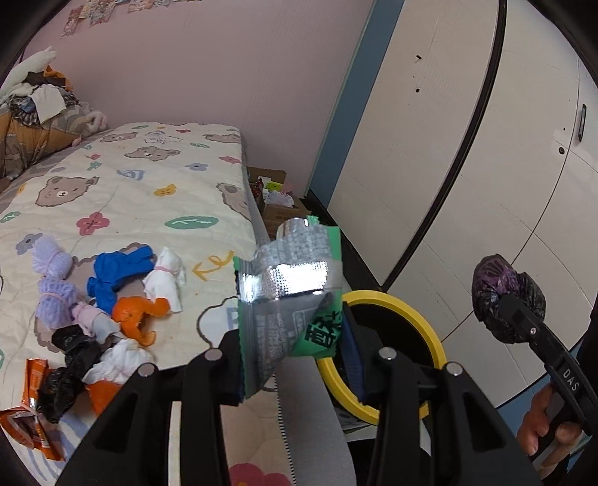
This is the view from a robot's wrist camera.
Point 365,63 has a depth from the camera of 42.8in.
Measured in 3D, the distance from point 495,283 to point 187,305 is 12.9in.
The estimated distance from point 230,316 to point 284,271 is 8.5in.
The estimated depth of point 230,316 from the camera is 10.7in.
